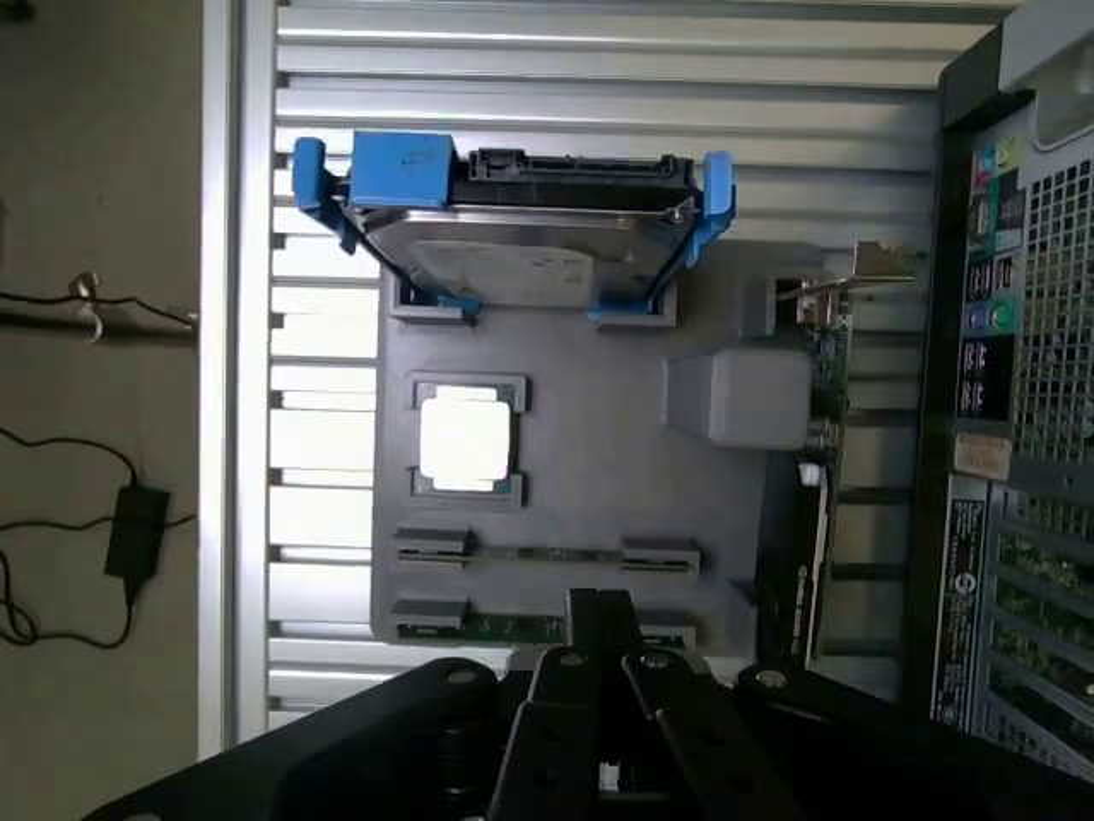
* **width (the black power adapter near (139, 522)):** 92 millimeters.
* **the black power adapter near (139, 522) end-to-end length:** 222 millimeters.
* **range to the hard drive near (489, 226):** 190 millimeters.
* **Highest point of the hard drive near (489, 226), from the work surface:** 168 millimeters.
